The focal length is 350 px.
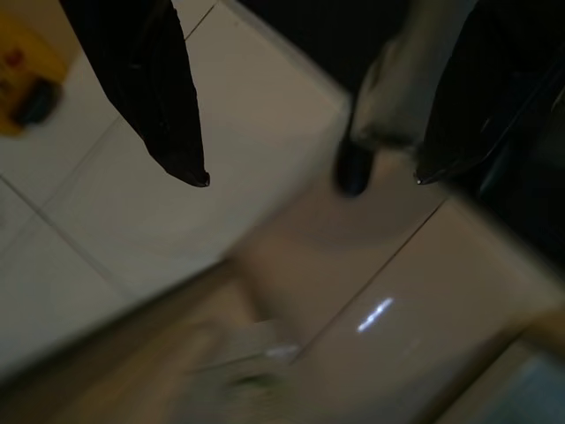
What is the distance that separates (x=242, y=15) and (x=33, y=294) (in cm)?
76.8

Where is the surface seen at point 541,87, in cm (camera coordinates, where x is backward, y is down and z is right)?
(-6.9, -2.6, 5.1)

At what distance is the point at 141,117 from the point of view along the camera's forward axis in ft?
0.24

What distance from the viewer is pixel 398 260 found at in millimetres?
702

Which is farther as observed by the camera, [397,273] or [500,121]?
[397,273]

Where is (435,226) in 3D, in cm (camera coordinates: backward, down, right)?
(-69.5, 1.7, 30.4)

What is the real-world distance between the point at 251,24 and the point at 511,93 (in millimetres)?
744

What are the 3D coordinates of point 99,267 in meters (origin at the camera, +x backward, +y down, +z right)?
(-0.773, 0.110, -0.407)

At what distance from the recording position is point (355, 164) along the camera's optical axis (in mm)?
669

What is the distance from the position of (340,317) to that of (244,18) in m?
0.64

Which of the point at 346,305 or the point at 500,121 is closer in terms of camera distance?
the point at 500,121

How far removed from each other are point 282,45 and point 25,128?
23.82 inches

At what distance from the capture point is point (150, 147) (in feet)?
0.28

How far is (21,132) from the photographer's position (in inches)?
30.81

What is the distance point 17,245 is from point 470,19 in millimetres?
977

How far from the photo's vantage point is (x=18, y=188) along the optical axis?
31.33 inches

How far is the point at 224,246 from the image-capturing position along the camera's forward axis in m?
0.73

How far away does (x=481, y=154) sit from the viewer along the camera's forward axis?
8.6 cm

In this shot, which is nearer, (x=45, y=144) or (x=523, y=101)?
(x=523, y=101)

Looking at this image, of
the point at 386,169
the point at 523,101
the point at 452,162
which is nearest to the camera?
the point at 523,101

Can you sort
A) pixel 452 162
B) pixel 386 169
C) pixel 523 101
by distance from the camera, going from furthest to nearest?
pixel 386 169, pixel 452 162, pixel 523 101

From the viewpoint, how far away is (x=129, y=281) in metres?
0.76

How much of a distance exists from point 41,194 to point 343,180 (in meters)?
0.68
